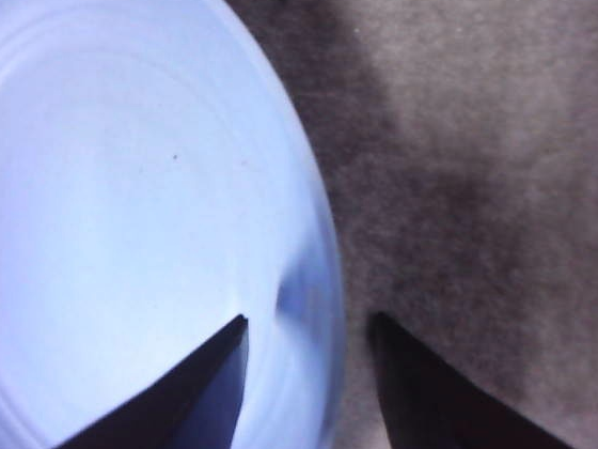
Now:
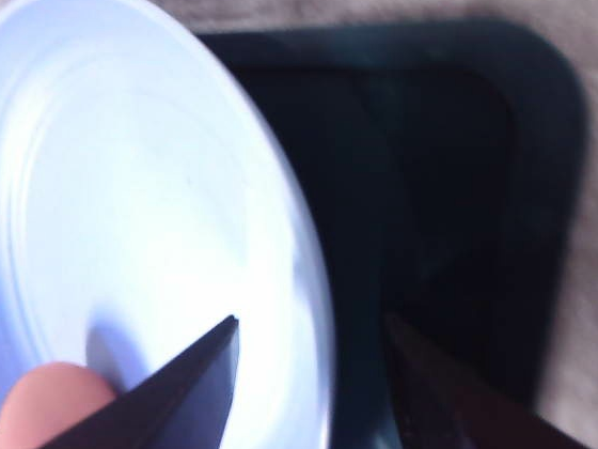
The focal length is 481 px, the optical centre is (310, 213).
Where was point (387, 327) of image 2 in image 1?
on the gripper
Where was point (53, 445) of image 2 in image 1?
on the gripper
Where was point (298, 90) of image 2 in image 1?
out of view
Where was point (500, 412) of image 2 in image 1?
on the gripper
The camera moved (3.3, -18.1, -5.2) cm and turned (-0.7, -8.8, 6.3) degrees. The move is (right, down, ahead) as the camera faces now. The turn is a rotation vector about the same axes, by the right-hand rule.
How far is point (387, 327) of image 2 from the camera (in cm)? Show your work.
Match in image 1: it moves with the camera, so can't triangulate
Depth ≈ 11.8 cm
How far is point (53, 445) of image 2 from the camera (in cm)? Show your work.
Match in image 1: it moves with the camera, so can't triangulate
Depth ≈ 6.9 cm
